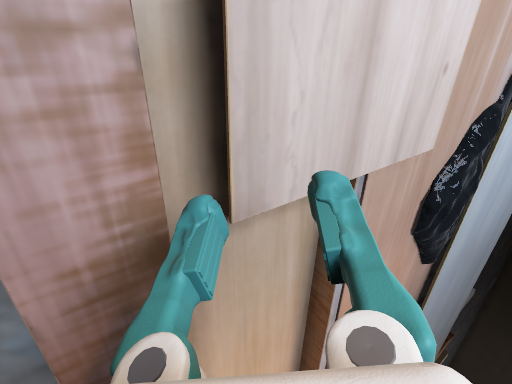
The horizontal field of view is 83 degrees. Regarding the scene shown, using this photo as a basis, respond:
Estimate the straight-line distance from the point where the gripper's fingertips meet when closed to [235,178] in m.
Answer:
0.067

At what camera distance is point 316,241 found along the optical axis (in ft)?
1.177

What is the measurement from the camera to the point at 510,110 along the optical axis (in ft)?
1.334

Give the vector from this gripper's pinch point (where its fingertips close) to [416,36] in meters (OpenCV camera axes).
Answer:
(0.127, -0.134, 0.113)

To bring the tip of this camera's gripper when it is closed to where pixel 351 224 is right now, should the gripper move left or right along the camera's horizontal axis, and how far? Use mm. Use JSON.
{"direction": "right", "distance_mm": 26}

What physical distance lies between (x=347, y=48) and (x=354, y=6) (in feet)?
0.080

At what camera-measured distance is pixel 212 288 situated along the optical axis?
0.099 meters

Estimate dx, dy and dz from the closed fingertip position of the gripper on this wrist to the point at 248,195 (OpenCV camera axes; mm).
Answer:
(-10, -4, 76)

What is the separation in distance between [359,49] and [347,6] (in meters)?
0.031

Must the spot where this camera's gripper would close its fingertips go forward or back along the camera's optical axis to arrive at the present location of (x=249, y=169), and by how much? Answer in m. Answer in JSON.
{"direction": "forward", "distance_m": 0.067}

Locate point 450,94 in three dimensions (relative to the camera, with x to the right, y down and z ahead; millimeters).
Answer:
(209, -105, 309)

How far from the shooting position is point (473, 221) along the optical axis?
0.529 meters

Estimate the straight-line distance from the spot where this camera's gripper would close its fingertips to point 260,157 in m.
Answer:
0.074

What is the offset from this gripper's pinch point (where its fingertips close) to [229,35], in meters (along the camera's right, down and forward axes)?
(-0.018, -0.086, 0.024)

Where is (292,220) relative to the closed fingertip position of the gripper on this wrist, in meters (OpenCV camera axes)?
(0.035, 0.025, 0.191)

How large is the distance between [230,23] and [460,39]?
25.5 centimetres

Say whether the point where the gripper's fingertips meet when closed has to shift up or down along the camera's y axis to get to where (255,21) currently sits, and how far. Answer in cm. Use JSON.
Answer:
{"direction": "up", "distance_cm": 9.6}

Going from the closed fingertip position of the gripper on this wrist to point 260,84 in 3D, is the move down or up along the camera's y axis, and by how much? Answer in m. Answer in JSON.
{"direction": "up", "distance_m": 0.069}

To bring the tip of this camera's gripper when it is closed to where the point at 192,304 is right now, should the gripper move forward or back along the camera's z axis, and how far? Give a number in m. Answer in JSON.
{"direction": "back", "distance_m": 0.029}

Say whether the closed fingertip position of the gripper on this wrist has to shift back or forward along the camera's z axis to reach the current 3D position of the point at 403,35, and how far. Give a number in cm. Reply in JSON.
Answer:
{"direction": "forward", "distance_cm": 10.3}
